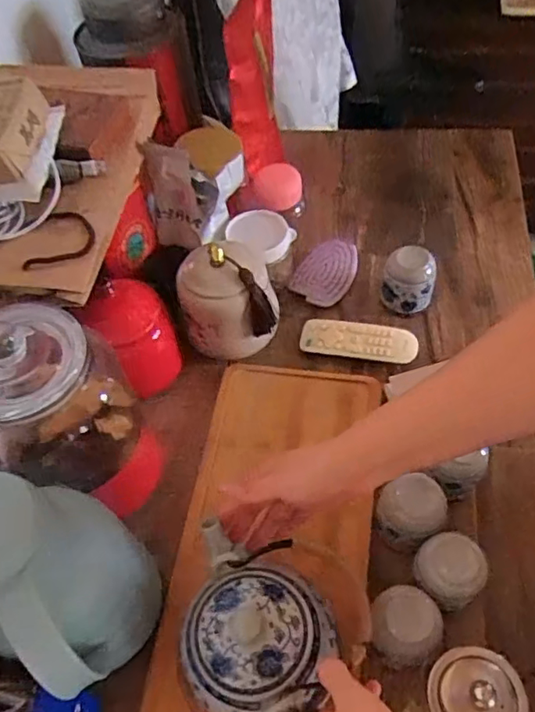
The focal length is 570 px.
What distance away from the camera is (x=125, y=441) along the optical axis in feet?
1.839

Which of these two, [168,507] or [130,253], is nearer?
[168,507]

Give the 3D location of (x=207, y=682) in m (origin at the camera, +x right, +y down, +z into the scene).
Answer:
(-0.047, 0.255, 0.416)

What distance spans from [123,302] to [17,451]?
0.732ft

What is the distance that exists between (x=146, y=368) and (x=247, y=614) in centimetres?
33.3

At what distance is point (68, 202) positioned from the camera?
1.990ft

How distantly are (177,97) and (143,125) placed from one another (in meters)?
0.259

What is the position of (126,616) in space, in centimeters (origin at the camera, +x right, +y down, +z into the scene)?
(-12.2, 22.7, 47.1)

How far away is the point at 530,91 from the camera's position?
137.2 cm

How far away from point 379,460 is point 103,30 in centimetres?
69.3

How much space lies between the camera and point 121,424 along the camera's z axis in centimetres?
57.0

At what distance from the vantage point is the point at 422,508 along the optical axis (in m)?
0.518

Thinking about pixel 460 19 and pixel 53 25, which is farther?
pixel 460 19

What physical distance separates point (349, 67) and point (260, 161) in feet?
1.941

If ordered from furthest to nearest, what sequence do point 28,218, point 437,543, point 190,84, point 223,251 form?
point 190,84 > point 223,251 > point 28,218 > point 437,543

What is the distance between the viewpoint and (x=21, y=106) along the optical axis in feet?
1.809

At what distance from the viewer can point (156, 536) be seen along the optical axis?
2.009 ft

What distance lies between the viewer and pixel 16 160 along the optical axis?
533 millimetres

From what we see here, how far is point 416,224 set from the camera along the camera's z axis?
2.874 ft

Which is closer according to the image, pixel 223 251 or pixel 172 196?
pixel 223 251

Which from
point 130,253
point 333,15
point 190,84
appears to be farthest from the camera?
point 333,15

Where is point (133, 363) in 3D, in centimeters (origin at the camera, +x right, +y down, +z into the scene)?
(-15.4, 1.2, 66.0)

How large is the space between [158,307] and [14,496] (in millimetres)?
333
